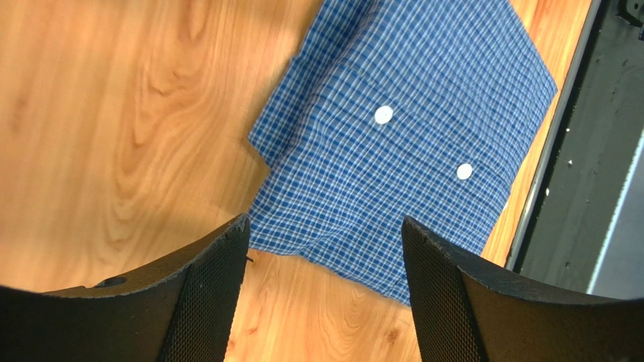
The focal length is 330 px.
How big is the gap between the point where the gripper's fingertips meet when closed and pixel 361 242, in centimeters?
11.3

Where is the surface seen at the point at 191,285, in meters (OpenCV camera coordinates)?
(-0.034, 0.026, 0.082)

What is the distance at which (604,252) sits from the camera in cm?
40.6

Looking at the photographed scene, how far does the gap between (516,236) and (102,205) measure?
1.297 feet

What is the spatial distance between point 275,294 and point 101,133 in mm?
180

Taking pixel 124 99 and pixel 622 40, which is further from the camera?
pixel 622 40

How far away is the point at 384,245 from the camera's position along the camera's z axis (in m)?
0.259

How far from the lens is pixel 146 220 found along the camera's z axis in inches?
9.41

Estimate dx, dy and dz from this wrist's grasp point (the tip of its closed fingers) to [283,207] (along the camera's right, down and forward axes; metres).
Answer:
(-0.028, -0.003, 0.067)

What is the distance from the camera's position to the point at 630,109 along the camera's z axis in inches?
14.96

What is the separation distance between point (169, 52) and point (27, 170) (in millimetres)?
121

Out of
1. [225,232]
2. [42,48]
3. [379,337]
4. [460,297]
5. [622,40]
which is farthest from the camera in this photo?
[622,40]

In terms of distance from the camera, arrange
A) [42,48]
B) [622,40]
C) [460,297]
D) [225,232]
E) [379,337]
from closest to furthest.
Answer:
[460,297] → [225,232] → [42,48] → [379,337] → [622,40]

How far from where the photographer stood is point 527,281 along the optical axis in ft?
0.266

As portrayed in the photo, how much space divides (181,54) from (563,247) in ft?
1.460

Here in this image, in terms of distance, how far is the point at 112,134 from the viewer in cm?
22.4

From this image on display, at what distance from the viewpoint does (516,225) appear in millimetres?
358

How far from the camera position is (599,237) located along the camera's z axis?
399 millimetres

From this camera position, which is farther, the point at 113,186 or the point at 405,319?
the point at 405,319

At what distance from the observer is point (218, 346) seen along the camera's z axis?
0.103 m

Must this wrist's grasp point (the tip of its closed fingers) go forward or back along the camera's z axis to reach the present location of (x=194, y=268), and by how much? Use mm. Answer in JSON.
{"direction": "back", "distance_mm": 63}

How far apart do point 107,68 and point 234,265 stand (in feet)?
0.605

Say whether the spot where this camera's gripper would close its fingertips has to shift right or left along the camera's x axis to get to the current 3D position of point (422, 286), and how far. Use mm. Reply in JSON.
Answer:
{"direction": "right", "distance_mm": 33}

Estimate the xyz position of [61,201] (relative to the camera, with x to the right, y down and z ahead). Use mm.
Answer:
(-181, 12, 220)

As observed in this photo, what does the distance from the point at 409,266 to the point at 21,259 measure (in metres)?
0.256

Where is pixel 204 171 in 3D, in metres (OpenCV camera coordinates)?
(-0.092, -0.009, 0.247)
